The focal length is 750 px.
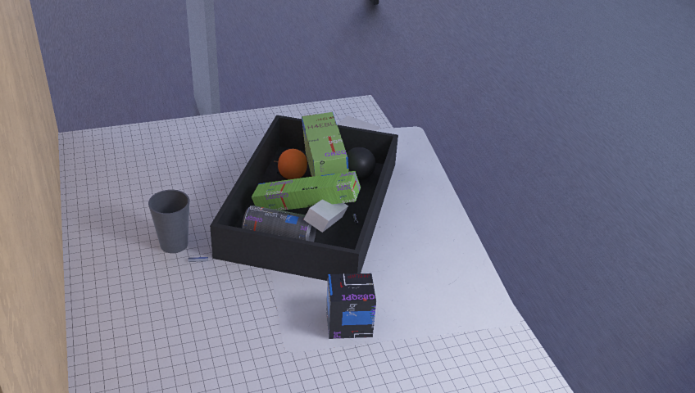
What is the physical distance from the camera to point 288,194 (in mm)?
1353

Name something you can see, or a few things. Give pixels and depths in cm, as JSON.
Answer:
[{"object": "block", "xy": [324, 214], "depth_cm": 129.9}, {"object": "box", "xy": [324, 145], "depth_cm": 139.8}]

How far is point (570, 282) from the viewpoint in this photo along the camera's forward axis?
2.486m

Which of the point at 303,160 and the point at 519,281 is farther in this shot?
the point at 519,281

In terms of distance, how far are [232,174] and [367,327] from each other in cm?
50.3

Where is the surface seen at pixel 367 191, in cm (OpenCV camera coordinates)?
(4.0, -1.1, 150.1)

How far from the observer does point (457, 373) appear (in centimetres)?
114.9

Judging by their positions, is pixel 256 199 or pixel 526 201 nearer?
pixel 256 199

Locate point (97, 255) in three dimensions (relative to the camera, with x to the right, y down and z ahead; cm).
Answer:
(-43.7, 10.4, 131.9)

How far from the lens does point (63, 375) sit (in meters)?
1.059

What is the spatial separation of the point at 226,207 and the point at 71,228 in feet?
0.975

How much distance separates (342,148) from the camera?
1386mm

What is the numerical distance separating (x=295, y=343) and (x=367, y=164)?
1.453ft

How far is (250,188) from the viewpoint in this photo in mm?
1452

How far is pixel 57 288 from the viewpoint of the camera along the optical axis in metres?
1.157

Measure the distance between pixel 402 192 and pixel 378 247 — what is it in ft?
0.584

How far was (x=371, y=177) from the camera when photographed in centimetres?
154.0

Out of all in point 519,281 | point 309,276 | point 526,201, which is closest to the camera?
point 309,276
